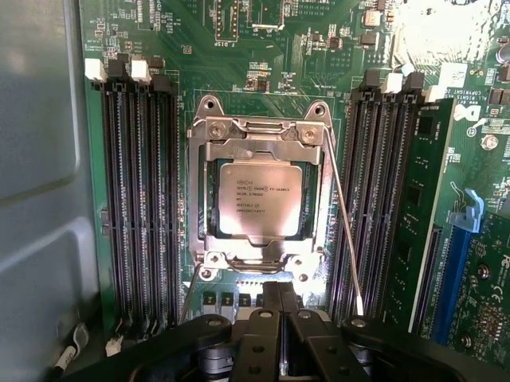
3D distance between the cpu at pixel x=260, y=199 and the metal-framed socket at pixel x=259, y=134 ... 3.3 cm
required jaw opening for the cpu ... 4.3 cm
